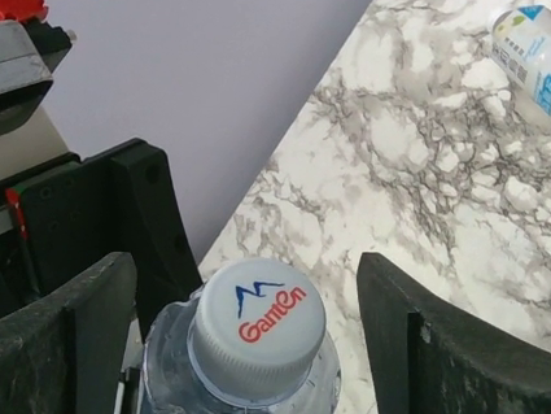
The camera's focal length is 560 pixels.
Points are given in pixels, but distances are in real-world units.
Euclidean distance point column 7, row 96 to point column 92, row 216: 6.7 cm.
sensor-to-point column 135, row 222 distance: 22.9 cm.
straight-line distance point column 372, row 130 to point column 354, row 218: 11.3 cm.
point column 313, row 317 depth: 13.7 cm.
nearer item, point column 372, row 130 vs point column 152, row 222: Point column 152, row 222.
